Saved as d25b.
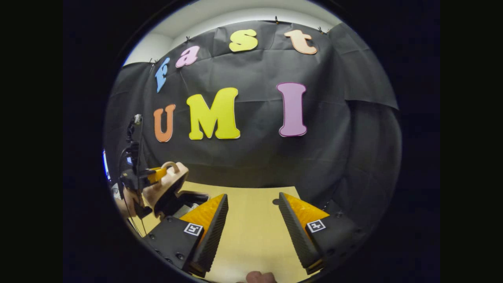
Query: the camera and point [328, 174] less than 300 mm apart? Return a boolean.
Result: False
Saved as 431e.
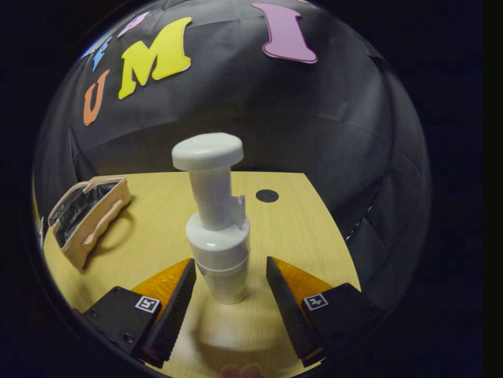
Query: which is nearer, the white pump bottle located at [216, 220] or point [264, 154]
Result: white pump bottle located at [216, 220]
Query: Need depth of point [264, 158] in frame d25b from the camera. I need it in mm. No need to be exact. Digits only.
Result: 733
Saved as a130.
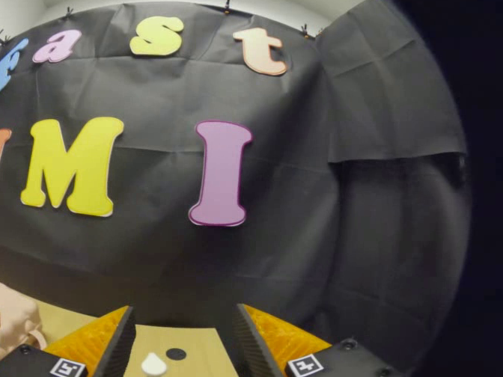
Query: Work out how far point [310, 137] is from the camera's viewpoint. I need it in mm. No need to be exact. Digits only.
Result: 812
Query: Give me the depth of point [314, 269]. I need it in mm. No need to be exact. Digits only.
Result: 775
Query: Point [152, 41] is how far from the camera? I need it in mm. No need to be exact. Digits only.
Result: 660
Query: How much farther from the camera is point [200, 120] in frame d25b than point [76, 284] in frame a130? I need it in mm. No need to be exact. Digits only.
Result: 177
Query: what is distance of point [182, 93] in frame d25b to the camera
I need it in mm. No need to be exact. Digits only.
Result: 668
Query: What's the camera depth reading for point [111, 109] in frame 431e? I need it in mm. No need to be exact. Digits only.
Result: 433
